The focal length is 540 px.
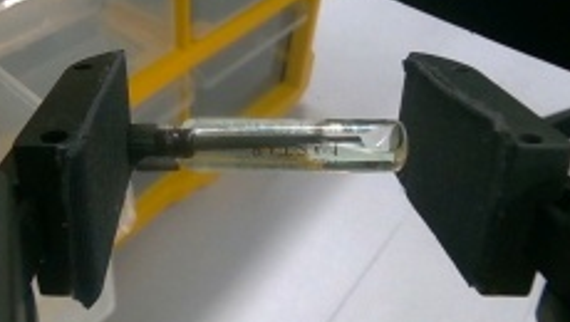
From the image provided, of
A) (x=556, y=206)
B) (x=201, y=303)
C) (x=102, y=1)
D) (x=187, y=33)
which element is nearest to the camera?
(x=556, y=206)

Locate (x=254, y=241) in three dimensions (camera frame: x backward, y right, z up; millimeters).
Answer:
(-358, -21, -53)

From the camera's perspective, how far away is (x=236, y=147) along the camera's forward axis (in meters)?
0.092

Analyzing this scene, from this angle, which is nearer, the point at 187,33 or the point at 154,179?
the point at 187,33

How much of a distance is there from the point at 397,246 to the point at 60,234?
0.318m

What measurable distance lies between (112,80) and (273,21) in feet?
0.888

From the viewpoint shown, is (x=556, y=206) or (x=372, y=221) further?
(x=372, y=221)

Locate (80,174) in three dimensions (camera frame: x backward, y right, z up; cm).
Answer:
(-7.4, -2.9, -0.2)

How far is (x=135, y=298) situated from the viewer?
0.318 m

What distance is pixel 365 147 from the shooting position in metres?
0.094

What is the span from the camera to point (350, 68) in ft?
1.649

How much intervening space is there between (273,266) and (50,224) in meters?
0.278

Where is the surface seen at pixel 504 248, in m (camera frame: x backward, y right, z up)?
(-0.088, 0.034, -0.014)

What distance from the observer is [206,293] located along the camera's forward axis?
1.075 feet

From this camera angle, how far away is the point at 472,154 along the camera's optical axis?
0.295ft

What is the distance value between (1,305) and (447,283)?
33.8 cm

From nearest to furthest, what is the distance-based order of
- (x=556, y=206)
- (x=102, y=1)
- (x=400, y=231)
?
(x=556, y=206)
(x=102, y=1)
(x=400, y=231)

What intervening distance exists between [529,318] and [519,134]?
1.014ft

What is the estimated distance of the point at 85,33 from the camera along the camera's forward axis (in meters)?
0.229

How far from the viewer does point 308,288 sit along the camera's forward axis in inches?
13.43

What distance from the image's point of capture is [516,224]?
0.283ft

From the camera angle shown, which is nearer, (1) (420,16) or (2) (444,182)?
(2) (444,182)

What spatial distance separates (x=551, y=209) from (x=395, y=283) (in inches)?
11.04
